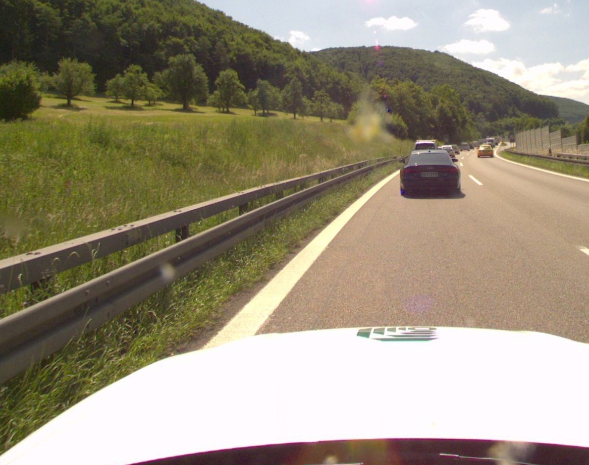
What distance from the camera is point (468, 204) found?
12.2 meters

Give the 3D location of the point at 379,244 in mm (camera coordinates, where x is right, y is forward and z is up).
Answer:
(1367, 7763, -193)

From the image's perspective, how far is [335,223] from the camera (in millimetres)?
9928

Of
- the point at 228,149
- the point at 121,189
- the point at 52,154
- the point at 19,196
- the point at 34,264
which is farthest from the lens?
the point at 228,149

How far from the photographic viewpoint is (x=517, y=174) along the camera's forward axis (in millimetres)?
23781

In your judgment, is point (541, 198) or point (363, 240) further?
point (541, 198)

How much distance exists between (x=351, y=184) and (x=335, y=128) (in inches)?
1494

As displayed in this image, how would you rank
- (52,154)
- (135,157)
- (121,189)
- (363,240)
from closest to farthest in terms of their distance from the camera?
1. (363,240)
2. (121,189)
3. (52,154)
4. (135,157)

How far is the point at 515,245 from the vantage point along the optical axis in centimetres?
702

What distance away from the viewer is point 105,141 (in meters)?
15.3

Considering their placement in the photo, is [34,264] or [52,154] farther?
[52,154]

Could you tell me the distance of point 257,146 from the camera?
73.5 ft

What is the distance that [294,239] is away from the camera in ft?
25.8

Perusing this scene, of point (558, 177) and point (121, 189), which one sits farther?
point (558, 177)

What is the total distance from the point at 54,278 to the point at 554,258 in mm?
5519

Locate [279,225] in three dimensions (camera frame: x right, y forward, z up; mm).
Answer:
(-177, 7980, 122)

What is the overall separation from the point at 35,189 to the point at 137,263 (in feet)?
18.6

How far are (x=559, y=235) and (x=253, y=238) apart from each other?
16.4 feet

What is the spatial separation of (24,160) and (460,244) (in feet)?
31.2

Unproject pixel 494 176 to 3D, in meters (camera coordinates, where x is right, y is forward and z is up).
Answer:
(9.48, 21.86, 2.45)

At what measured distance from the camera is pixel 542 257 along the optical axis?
623cm

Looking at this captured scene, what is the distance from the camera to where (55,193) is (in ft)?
29.7

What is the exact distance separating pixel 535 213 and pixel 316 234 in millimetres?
5017
